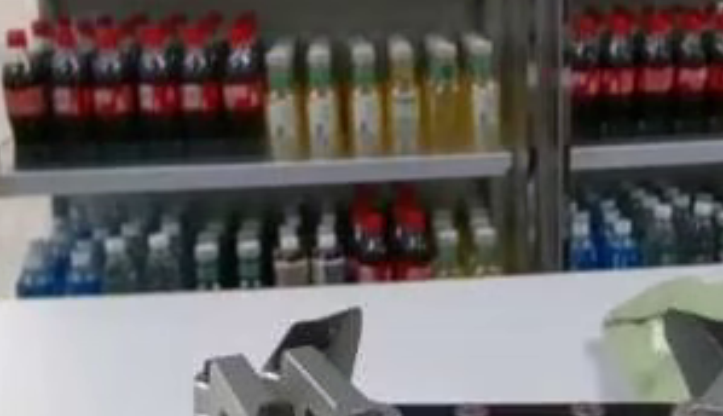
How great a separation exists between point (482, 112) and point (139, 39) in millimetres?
624

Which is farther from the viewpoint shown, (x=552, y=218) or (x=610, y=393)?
(x=552, y=218)

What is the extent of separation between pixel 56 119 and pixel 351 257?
0.564 metres

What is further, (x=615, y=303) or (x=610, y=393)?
(x=615, y=303)

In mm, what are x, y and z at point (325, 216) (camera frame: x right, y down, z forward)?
(-66, 15, 1620)

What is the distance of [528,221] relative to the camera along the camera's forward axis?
55.39 inches

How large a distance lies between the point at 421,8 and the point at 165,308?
121.6cm

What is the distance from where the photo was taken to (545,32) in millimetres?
1291

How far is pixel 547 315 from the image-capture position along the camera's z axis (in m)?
0.560

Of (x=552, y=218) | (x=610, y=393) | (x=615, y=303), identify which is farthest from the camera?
(x=552, y=218)

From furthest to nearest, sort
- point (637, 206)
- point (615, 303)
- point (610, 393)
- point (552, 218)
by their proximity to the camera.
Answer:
point (637, 206) → point (552, 218) → point (615, 303) → point (610, 393)

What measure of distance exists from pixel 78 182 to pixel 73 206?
0.324 m

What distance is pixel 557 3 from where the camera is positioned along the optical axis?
1.281 metres

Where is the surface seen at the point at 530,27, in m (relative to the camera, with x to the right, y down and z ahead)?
(0.288, -0.304, 1.312)

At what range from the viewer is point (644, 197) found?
61.66 inches

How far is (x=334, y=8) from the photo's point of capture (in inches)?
66.25

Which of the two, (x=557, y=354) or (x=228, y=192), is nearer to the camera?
(x=557, y=354)

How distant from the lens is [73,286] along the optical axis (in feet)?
4.830

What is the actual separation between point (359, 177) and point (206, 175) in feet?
0.855

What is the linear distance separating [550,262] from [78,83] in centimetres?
87.0

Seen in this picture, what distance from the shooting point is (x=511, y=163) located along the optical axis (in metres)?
1.422

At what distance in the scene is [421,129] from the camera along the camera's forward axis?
145.3cm

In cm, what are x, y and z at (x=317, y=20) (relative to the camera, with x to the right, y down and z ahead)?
(-8.8, -39.7, 169.1)
